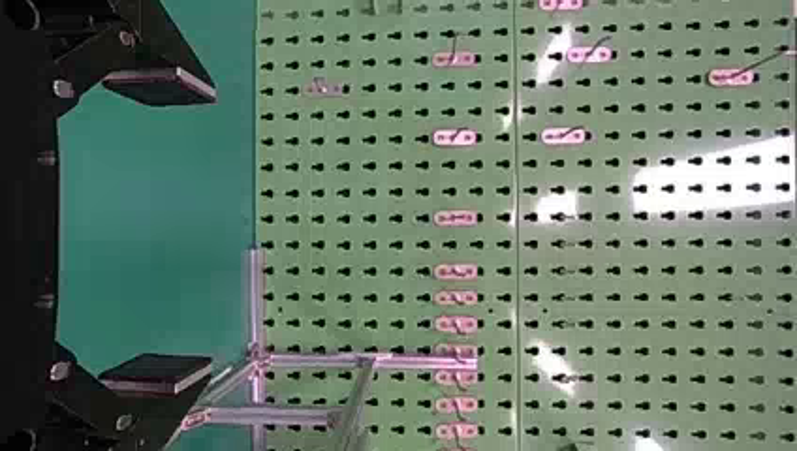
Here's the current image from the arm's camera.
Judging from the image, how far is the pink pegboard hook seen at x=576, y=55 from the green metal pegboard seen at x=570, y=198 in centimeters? 26.5
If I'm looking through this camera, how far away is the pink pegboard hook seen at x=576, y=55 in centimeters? 74.6
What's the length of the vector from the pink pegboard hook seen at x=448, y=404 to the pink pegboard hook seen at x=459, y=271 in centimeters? 25.1
